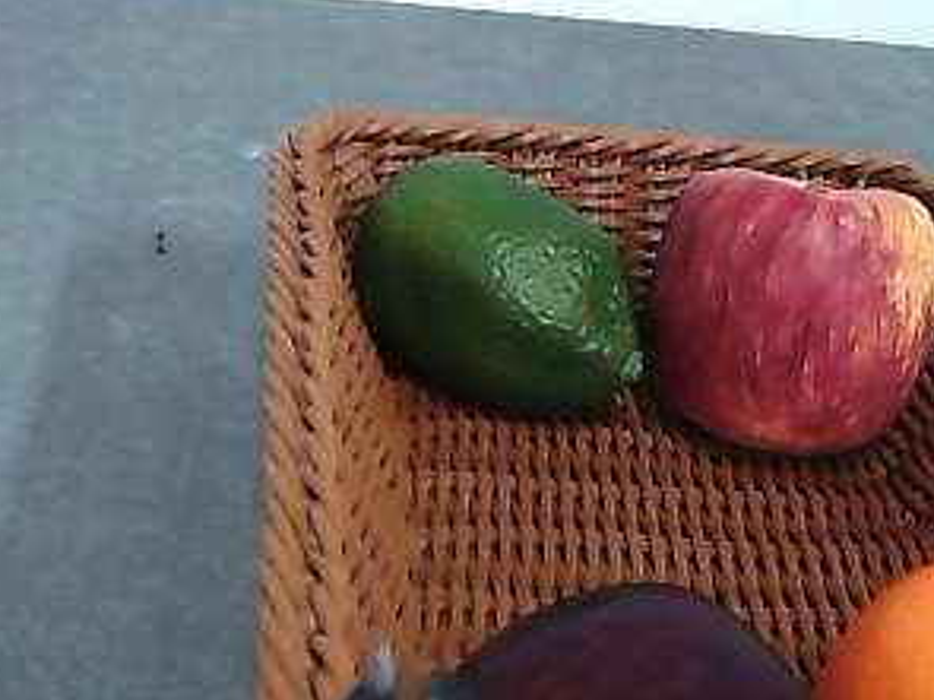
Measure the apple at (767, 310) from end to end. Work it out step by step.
Actual size ≈ 6.7 cm
Edge pixels: (654, 294), (933, 335)
Apparent size = √((933 - 654)² + (335 - 294)²) = 282 px
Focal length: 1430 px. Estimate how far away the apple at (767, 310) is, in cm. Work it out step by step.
Distance = focal length · actual size / apparent size = 1430 · 6.7 / 282 = 34.0 cm
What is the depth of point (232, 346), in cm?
41.5
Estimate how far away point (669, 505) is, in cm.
35.4
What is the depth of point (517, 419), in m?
0.377
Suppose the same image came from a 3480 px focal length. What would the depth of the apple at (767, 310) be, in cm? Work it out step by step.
Distance = focal length · actual size / apparent size = 3480 · 6.7 / 282 = 82.7 cm
